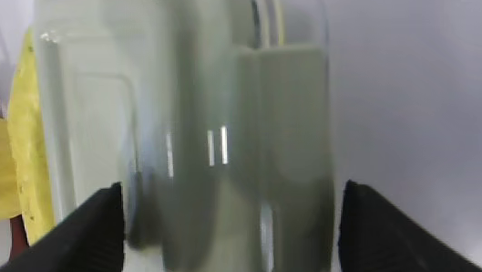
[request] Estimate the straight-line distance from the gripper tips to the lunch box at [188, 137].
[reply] About 30 mm.
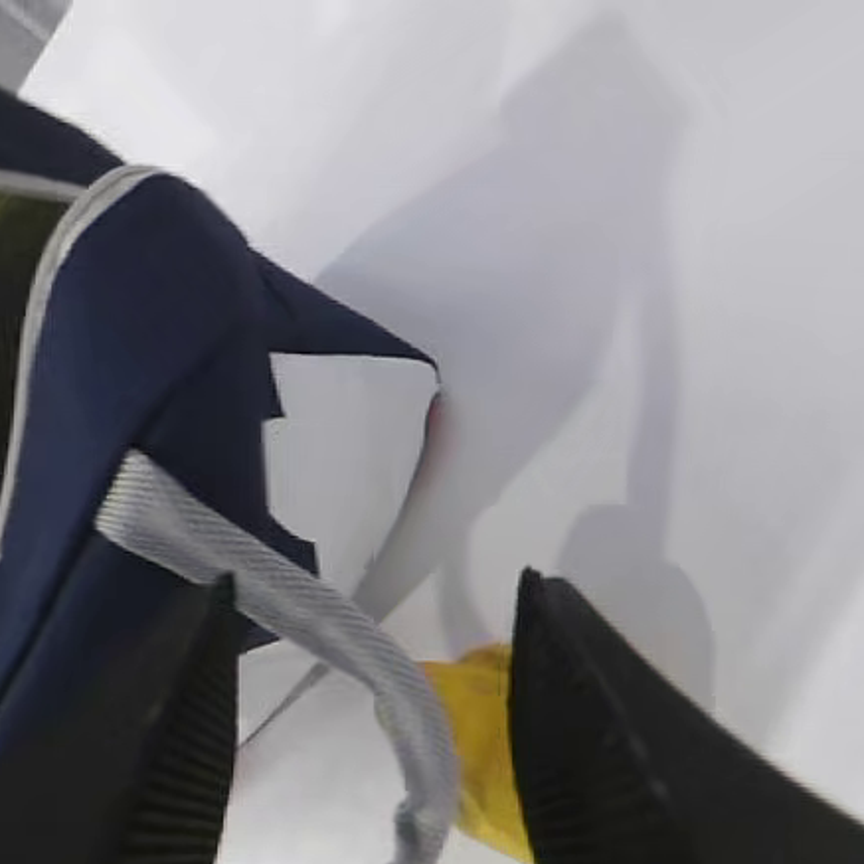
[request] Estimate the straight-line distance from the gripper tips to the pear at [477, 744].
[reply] About 170 mm.
